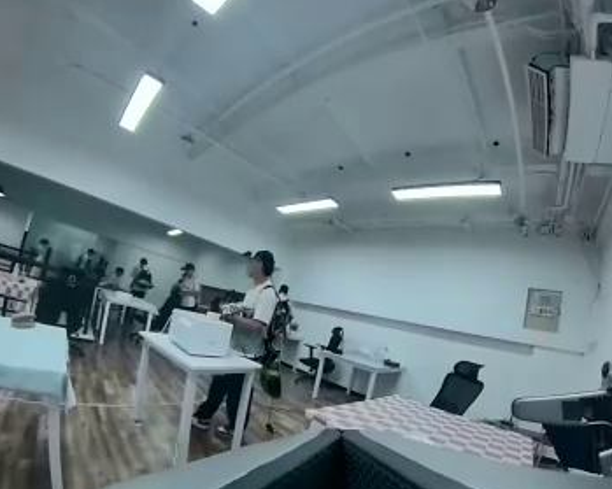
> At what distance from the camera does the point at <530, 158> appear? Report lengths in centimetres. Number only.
228
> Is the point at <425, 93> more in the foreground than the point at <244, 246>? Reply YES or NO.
YES
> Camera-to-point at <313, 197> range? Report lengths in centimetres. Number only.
461
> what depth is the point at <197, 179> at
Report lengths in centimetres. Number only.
466
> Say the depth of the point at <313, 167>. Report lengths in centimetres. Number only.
414
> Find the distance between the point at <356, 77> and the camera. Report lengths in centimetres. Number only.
246
